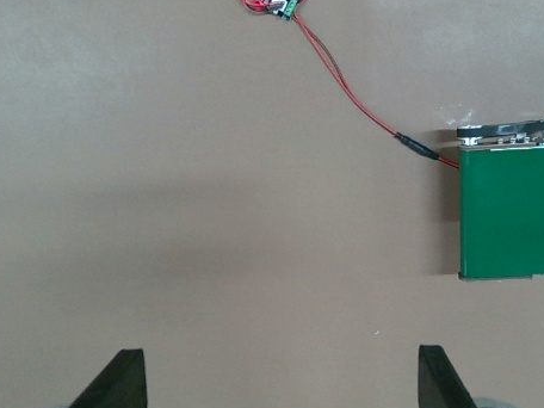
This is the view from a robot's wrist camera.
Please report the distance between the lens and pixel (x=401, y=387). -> 64.0 cm.
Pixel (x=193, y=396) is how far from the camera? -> 68.2 cm.
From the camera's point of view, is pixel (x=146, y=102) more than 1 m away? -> No.
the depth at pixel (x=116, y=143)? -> 60.6 cm.
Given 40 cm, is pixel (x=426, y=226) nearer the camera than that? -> No.
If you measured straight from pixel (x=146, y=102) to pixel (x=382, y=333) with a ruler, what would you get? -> 43.3 cm.
